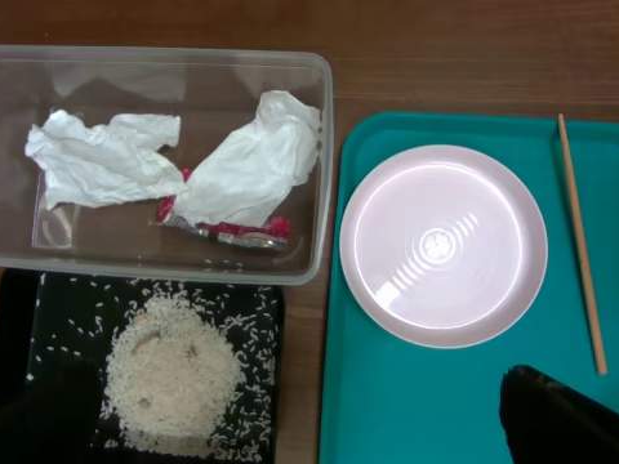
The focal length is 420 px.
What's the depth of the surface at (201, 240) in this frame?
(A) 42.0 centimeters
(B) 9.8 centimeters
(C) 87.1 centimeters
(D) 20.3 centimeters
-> (A) 42.0 centimeters
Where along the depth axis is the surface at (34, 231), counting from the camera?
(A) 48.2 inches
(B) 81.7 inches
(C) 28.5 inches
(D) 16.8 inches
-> (D) 16.8 inches
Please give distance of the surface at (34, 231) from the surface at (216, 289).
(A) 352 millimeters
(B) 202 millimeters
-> (B) 202 millimeters
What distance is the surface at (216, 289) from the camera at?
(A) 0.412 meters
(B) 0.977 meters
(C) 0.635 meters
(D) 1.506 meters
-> (A) 0.412 meters
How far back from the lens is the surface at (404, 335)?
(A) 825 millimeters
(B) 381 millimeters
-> (B) 381 millimeters
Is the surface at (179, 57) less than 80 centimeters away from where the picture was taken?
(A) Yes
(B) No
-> (A) Yes
